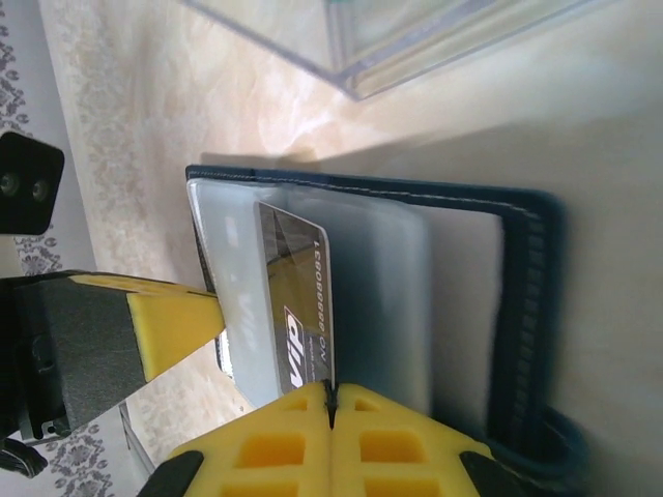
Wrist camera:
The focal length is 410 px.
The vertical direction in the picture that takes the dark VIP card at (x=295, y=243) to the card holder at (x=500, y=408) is down.
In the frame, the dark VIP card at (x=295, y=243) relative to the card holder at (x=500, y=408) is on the left.
